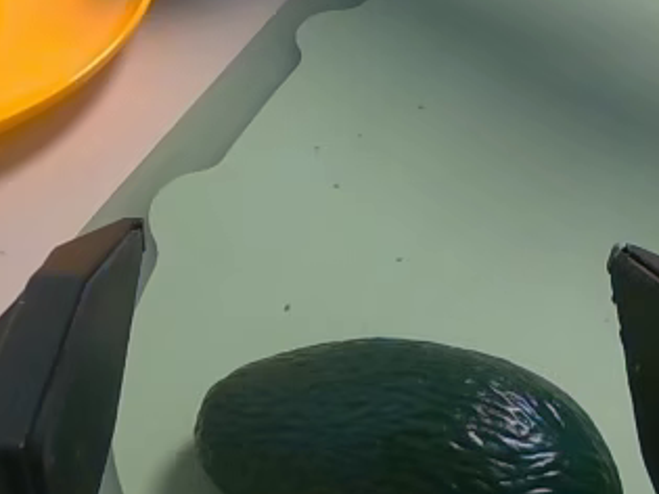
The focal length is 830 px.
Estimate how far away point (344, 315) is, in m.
0.249
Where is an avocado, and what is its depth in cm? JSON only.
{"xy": [415, 465], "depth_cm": 15.6}
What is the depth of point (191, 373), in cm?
23.6
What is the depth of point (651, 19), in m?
0.347
